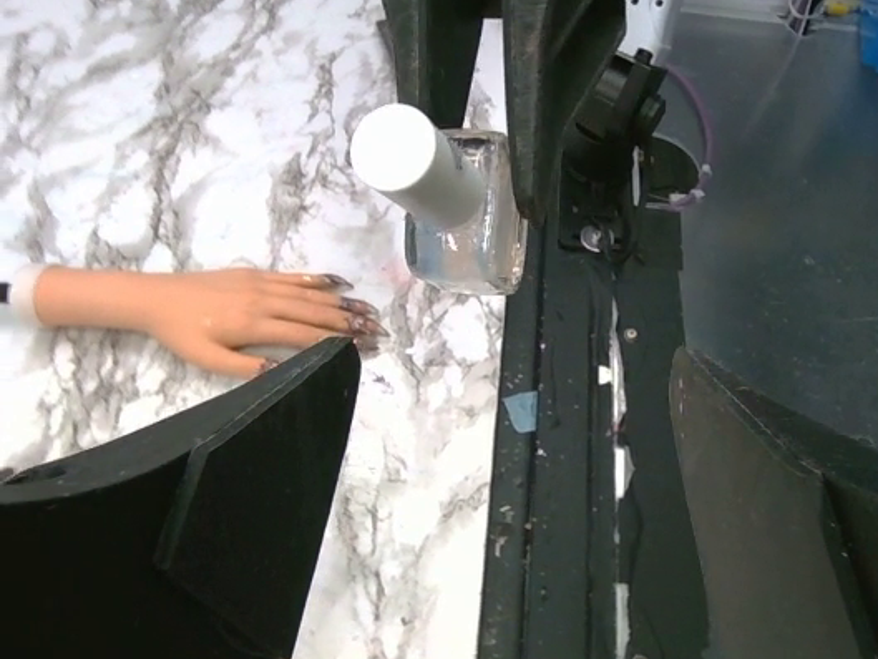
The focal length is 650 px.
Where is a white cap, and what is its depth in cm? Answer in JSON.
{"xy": [404, 158], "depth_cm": 10.9}
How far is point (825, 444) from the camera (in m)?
0.089
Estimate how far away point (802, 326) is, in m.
0.567
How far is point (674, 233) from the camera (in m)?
0.605
